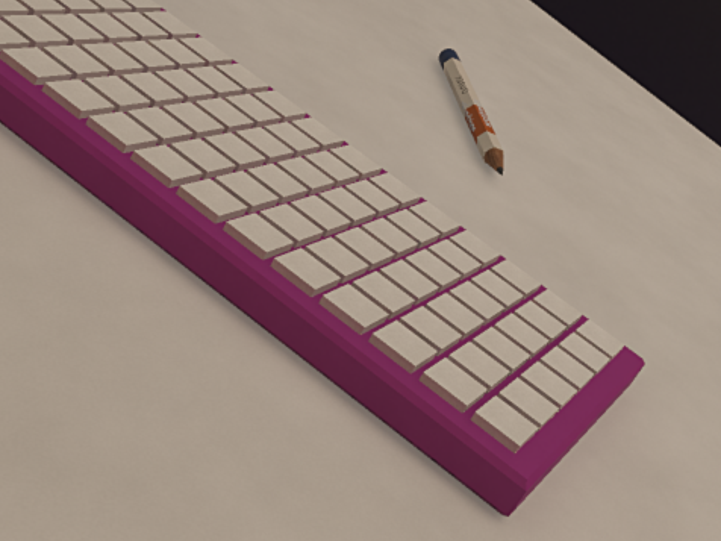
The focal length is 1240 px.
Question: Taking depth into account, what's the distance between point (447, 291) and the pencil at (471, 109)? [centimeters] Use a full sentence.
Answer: The estimated distance from the pencil at (471, 109) to point (447, 291) is 22.7 cm.

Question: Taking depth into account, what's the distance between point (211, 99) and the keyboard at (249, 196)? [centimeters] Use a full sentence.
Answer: The estimated distance from the keyboard at (249, 196) to point (211, 99) is 6.6 cm.

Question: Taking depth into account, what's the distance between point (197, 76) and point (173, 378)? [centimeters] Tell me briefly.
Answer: The estimated distance from point (173, 378) to point (197, 76) is 16.7 cm.

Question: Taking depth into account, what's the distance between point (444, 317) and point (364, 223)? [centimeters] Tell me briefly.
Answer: The estimated distance from point (364, 223) to point (444, 317) is 5.6 cm.

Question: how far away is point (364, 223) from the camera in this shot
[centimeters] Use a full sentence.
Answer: Relative to the camera, point (364, 223) sits at a depth of 43.1 cm.

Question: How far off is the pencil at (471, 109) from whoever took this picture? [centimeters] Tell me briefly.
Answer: The scene depth at the pencil at (471, 109) is 62.4 cm.

